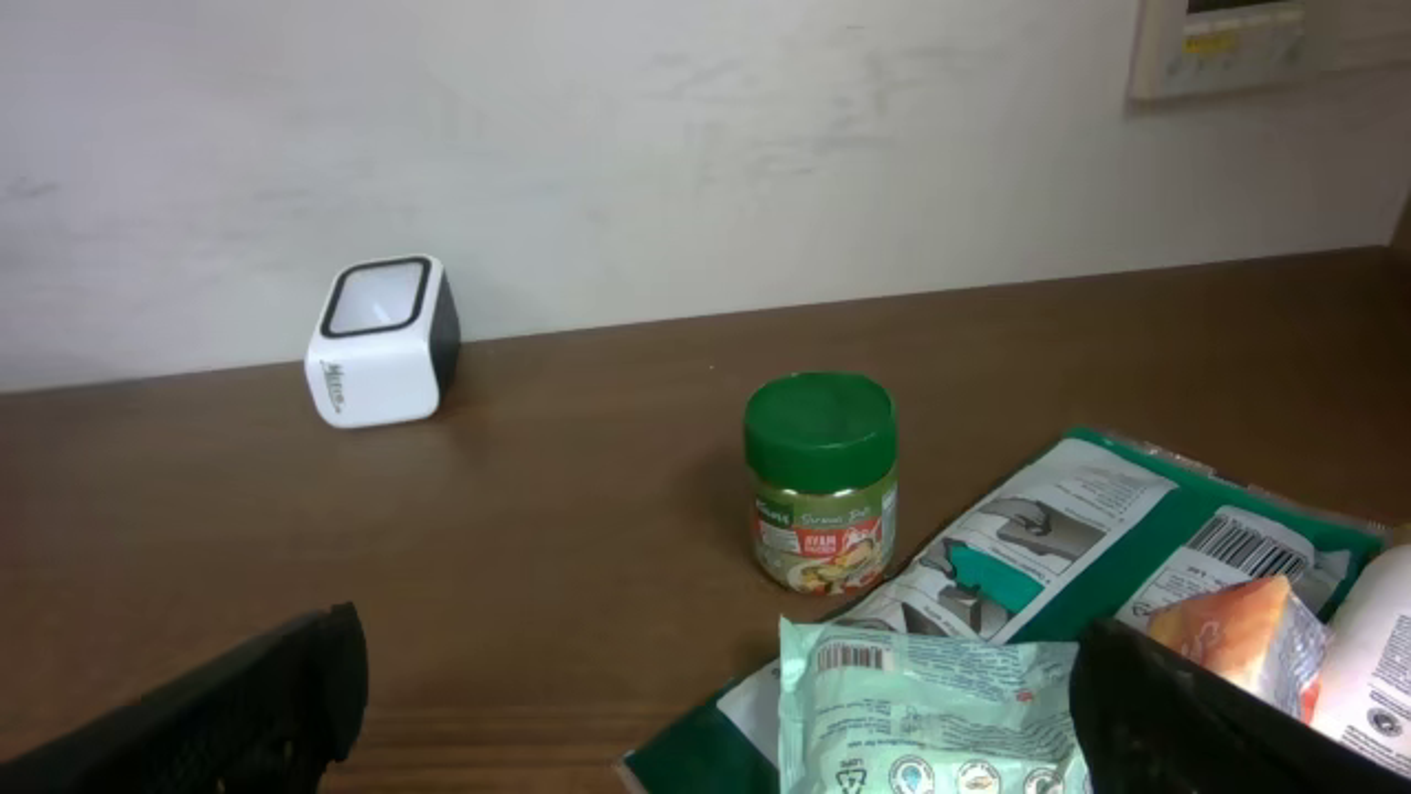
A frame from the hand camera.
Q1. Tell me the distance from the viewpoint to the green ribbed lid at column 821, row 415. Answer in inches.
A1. 11.8 in.

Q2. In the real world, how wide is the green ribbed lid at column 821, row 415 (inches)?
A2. 2.4 in.

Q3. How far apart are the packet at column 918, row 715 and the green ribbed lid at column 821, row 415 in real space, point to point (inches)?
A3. 4.8 in.

